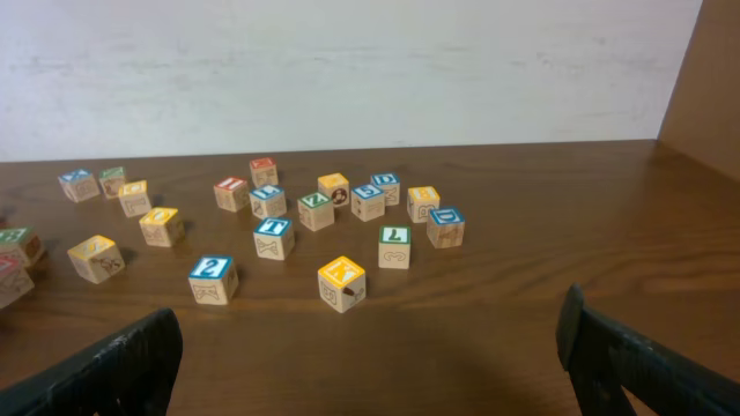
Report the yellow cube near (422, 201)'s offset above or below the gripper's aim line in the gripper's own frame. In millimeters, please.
98mm down
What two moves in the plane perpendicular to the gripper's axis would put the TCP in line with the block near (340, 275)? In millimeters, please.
23mm left and 111mm down
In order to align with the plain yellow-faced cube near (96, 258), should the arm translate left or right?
left
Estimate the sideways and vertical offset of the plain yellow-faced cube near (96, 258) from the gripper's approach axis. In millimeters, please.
250mm left and 114mm down
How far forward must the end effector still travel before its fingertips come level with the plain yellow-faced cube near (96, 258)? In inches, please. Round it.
9in
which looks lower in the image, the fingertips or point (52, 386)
point (52, 386)
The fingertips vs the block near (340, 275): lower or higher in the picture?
lower
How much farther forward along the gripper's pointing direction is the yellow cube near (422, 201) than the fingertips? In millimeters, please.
312mm
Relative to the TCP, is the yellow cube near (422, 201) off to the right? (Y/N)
Y
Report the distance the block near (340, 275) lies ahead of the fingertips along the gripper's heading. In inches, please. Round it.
7in
